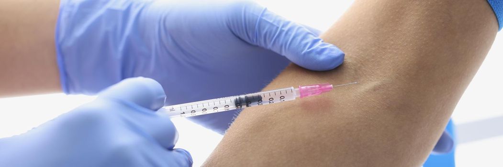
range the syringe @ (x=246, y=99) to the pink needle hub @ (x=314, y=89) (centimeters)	4
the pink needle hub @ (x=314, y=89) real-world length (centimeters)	2
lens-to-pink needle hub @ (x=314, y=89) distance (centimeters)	23
